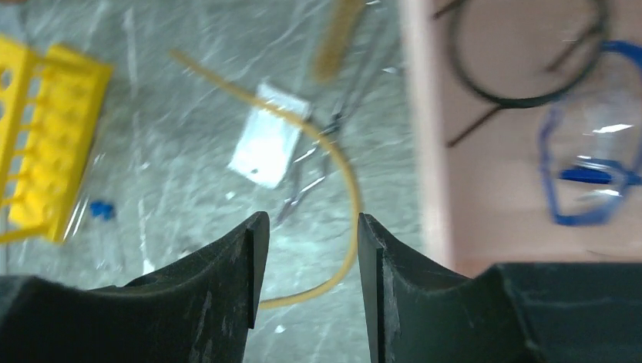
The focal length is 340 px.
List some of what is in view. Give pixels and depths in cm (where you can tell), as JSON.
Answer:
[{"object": "black wire ring stand", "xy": [525, 56]}, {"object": "blue goggles", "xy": [594, 166], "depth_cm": 28.4}]

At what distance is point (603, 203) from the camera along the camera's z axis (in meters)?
0.285

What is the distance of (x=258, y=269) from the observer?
5.46 inches

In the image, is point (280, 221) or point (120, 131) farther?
point (120, 131)

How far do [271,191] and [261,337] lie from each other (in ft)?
0.558

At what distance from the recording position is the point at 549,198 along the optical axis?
11.69 inches

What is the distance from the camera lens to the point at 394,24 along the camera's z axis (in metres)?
0.313

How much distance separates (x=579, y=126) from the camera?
0.284 m

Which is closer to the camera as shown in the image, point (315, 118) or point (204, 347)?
point (204, 347)

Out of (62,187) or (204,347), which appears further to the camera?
(62,187)

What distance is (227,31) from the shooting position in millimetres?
351

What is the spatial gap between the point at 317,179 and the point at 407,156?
93 millimetres

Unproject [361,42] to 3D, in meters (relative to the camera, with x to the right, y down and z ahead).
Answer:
(0.039, -0.135, 0.321)

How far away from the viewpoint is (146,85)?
1.245ft

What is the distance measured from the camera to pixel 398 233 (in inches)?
13.16

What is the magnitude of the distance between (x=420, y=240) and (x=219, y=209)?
0.219m

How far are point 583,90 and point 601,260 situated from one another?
15.0 centimetres

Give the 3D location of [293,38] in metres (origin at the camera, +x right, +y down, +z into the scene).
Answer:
(-0.028, -0.145, 0.336)
